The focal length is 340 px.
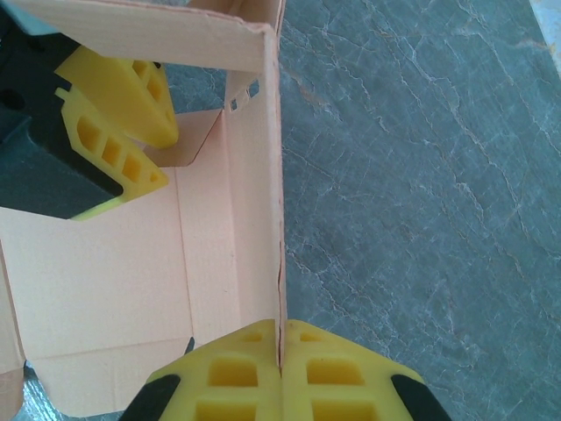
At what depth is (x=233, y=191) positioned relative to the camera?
0.709 feet

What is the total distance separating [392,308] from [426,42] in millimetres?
227

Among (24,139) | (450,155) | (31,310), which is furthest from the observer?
(450,155)

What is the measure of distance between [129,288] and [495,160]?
319 mm

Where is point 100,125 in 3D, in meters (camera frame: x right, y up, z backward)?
(-0.065, 0.029, -0.119)

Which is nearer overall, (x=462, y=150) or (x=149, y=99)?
(x=149, y=99)

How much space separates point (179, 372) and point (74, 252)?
179mm

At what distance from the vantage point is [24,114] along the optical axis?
9.4 centimetres

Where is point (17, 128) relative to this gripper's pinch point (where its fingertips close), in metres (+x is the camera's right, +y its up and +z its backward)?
(-0.076, 0.058, -0.003)

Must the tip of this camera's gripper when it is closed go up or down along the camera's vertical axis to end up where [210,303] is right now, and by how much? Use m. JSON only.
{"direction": "down", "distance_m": 0.028}

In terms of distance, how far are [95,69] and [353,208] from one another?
19.6 cm

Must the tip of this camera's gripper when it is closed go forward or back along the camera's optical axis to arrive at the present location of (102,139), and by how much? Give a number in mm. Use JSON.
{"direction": "forward", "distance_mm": 26}

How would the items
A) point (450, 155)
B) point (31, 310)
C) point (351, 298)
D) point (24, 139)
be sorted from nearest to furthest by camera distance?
point (24, 139) → point (31, 310) → point (351, 298) → point (450, 155)

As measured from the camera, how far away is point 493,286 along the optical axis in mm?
304

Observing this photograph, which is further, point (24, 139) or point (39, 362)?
point (39, 362)

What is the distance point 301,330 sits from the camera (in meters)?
0.084

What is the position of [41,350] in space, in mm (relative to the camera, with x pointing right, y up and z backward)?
(-149, -88, -209)

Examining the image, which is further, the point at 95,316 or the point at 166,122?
the point at 95,316

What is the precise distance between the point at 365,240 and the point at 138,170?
0.187 m

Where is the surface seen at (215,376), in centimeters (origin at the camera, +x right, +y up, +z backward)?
(-1.4, -3.5, -7.0)

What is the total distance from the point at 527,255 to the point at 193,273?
29.9 cm

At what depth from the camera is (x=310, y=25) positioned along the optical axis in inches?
10.44

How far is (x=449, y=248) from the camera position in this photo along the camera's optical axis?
29.3cm

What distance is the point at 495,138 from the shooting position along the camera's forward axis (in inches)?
12.17

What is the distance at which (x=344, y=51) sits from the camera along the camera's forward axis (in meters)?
0.272

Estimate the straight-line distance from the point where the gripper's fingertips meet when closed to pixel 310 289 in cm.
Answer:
16.9

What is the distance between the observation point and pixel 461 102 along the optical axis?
300 mm
